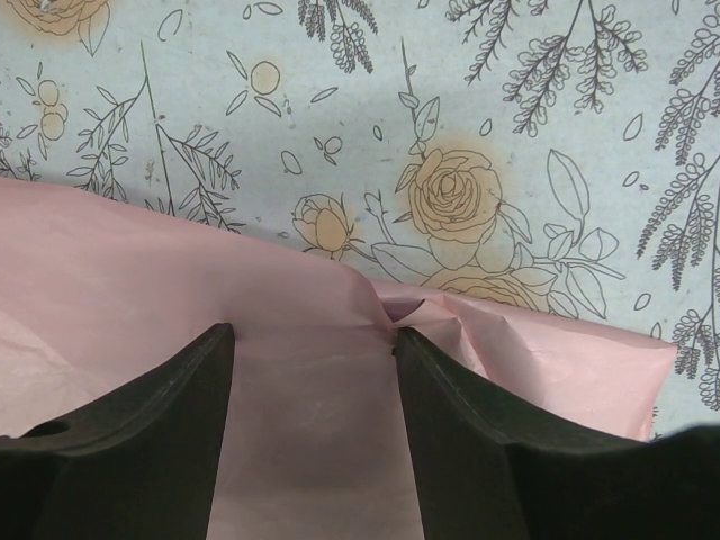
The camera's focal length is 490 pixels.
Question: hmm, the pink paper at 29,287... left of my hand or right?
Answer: Left

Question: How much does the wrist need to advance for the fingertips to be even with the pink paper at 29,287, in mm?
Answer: About 15 mm

